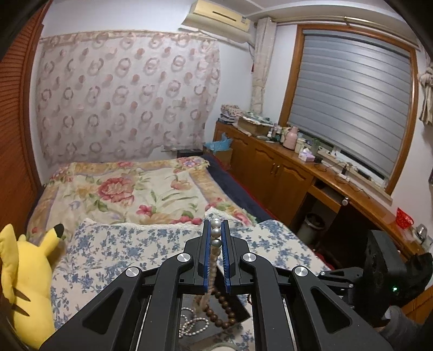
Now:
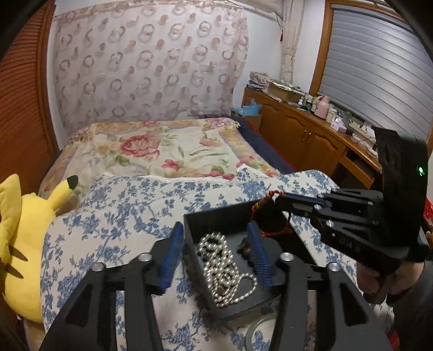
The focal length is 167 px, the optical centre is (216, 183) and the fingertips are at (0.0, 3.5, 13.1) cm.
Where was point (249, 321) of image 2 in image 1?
[204, 347]
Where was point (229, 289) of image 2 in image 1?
[186, 326]
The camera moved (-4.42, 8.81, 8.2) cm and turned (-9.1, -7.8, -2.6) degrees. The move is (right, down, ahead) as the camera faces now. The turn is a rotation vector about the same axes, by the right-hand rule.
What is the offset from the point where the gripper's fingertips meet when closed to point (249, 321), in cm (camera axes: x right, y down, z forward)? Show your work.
In image 1: (204, 347)
Lens distortion: too large to triangulate
Depth by eye ≈ 14.6 cm
Right of the camera ≈ 4.0 cm
Down from the camera ≈ 16.5 cm
From the fingertips = (right, down, depth) - fingertips = (4.0, 16.5, 14.6) - (0.0, 3.5, 13.1) = (4.0, 13.0, 1.5) cm
Would the fingertips close on that exact spot? no
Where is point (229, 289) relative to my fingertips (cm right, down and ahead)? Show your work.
In image 1: (186, 326)
Lens distortion: too large to triangulate
Depth by eye ≈ 17.2 cm
Right of the camera ≈ 1.6 cm
Down from the camera ≈ 12.7 cm
From the fingertips = (right, down, depth) - fingertips = (1.6, 12.7, 17.2) - (0.0, 3.5, 13.1) = (1.6, 9.2, 4.1) cm
Would the fingertips close on that exact spot? no
